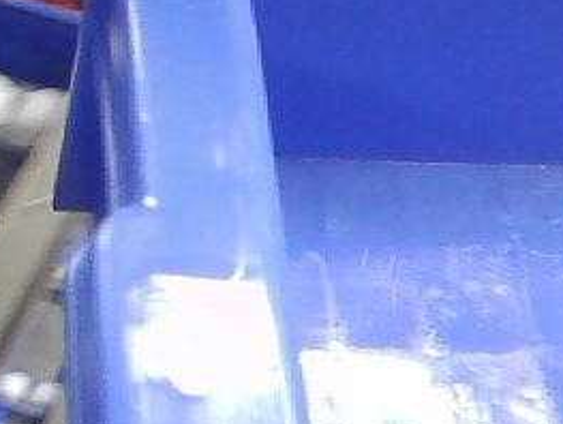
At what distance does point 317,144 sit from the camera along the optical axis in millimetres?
328

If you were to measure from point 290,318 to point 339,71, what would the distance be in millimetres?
203

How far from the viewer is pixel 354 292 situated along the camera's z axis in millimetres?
312

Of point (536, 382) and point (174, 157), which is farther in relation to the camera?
point (536, 382)

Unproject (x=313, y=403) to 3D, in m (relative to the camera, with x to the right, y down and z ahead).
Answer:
(0.009, 0.056, 0.311)

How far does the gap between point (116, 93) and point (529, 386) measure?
0.23 meters

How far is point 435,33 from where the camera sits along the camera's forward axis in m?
0.29

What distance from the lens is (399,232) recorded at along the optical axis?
0.33m

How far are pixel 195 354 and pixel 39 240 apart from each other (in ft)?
1.10

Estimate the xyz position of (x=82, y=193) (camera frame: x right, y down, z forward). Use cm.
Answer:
(-3.6, -0.3, 19.1)

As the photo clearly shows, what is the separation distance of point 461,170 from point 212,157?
251mm

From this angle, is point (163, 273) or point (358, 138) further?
point (358, 138)

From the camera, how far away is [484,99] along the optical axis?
0.32 m

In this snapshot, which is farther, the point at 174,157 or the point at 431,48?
the point at 431,48

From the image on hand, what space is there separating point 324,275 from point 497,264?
5.5 centimetres

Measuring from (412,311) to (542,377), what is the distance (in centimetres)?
4.4

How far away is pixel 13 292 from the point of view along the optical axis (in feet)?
1.33

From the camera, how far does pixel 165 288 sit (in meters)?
0.11

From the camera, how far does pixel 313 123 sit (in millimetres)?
320

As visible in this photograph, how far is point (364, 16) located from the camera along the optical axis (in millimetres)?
286

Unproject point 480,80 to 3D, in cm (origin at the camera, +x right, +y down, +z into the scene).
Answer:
(5.6, -3.7, 31.1)
